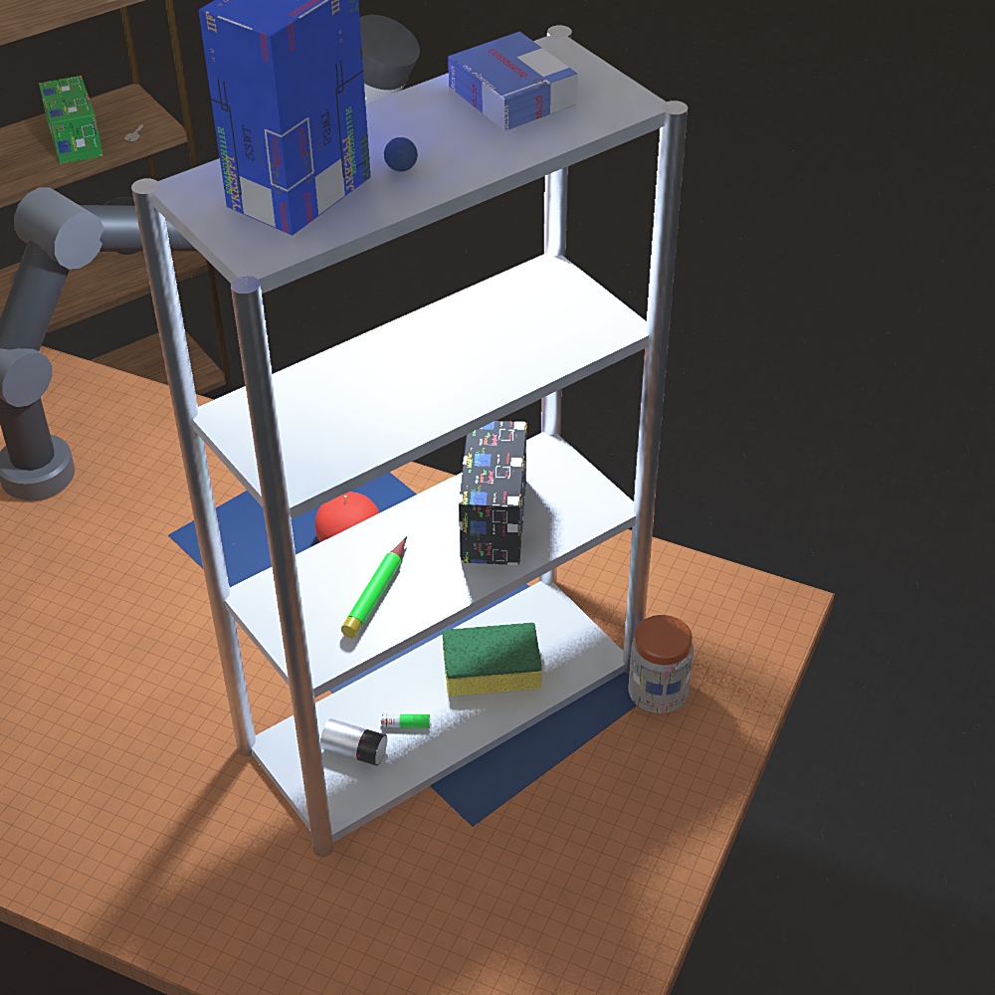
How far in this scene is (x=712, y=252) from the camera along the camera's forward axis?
338.9cm

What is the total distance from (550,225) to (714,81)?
96.96 inches

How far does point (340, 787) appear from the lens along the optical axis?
5.545 ft

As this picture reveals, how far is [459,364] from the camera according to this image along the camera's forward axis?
1459mm

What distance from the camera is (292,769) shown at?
170.6 centimetres

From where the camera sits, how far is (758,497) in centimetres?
287.9

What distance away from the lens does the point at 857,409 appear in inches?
119.77

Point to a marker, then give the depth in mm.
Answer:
[373, 591], 1554 mm

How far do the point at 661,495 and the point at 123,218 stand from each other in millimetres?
1258

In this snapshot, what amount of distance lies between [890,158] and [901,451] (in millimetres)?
942

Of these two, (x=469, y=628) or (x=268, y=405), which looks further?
(x=469, y=628)

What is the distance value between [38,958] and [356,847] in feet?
2.675

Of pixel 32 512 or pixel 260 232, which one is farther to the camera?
pixel 32 512

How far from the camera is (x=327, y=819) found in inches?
63.43

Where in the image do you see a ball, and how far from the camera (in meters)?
[400,154], 1.251 meters

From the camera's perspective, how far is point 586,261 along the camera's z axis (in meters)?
3.370

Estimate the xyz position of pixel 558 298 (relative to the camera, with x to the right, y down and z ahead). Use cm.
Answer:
(5.6, -18.2, 152.6)

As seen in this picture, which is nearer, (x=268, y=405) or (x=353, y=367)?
(x=268, y=405)

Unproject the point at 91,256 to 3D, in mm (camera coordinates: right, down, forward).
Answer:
(-457, -271, 1882)
